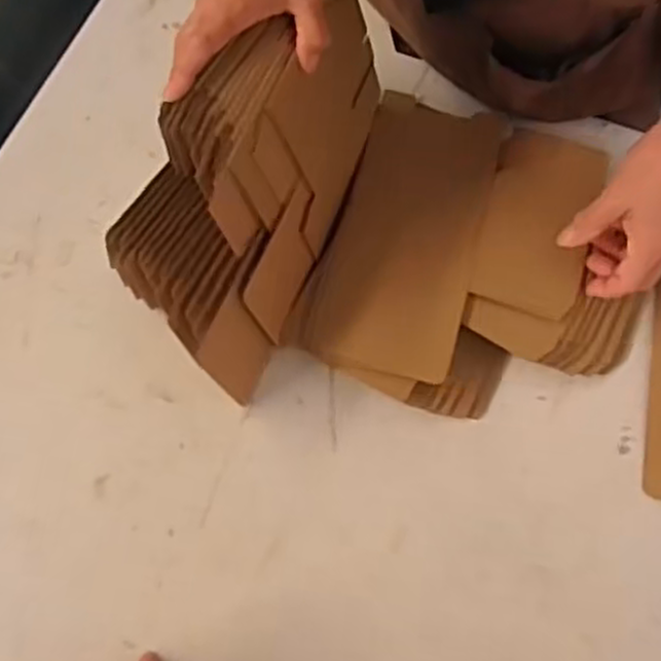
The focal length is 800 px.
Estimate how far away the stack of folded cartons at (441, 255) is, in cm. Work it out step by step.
Endpoints: (341, 210), (632, 331)
Real size: about 25.9 cm
Size in pixels = sqrt((632 - 341)^2 + (331 - 210)^2) = 315 px
Distance from the camera = focal length * real size / size in pixels = 800 * 25.9 / 315 = 65.8 cm
